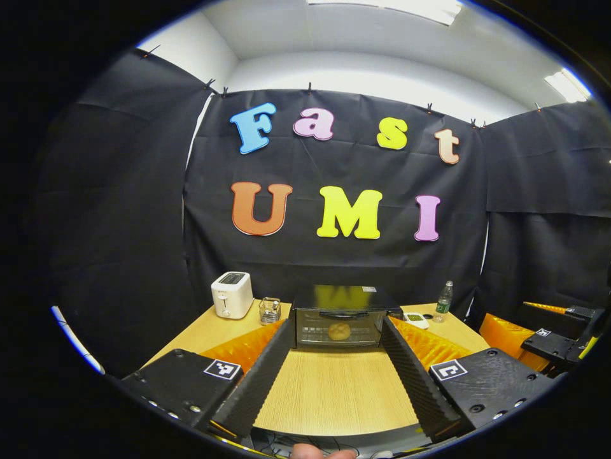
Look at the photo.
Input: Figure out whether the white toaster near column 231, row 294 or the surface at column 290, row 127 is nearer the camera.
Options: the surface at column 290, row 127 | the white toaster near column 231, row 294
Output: the white toaster near column 231, row 294
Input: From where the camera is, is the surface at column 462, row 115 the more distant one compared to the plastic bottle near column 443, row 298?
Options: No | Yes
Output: Yes
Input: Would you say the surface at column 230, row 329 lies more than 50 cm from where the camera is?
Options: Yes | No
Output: Yes
